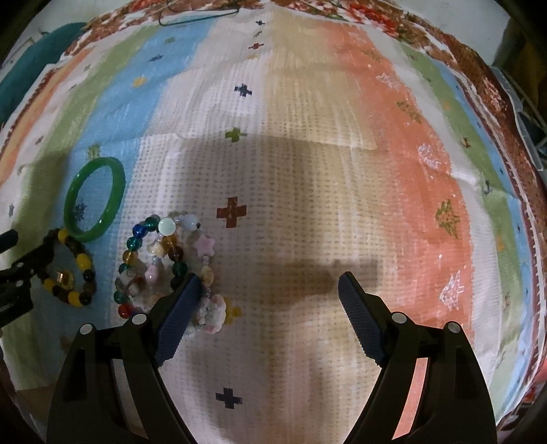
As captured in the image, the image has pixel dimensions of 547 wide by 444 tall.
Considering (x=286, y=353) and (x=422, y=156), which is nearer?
(x=286, y=353)

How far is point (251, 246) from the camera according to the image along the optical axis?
0.121m

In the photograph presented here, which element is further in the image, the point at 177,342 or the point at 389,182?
the point at 389,182

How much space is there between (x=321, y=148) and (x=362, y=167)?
3.5cm

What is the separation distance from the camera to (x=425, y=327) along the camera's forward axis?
0.213 feet

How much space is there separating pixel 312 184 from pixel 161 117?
14.1 cm

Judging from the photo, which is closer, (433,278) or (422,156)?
(433,278)

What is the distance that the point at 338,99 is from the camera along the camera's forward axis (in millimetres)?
172

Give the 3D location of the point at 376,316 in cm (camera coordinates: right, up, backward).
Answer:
(4.2, -3.8, -7.3)

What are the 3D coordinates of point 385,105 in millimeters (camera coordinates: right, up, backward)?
(124, 130, -182)

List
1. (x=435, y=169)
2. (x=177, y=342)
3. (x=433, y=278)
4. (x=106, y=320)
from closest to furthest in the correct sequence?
(x=177, y=342)
(x=106, y=320)
(x=433, y=278)
(x=435, y=169)

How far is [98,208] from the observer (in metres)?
0.122

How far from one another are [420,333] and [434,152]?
19.9cm

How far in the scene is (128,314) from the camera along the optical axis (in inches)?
3.97

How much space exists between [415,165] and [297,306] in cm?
16.1

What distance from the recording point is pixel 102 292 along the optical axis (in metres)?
0.104

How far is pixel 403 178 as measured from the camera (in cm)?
15.0

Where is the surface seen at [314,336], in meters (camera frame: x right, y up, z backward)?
(0.024, -0.066, -0.108)

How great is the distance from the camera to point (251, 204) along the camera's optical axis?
12.9 cm

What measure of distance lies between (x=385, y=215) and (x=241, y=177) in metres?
0.105

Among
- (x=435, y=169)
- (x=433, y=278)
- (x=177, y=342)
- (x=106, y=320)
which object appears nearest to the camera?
(x=177, y=342)

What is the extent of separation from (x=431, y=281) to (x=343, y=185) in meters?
0.106

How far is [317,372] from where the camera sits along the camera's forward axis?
0.330 ft
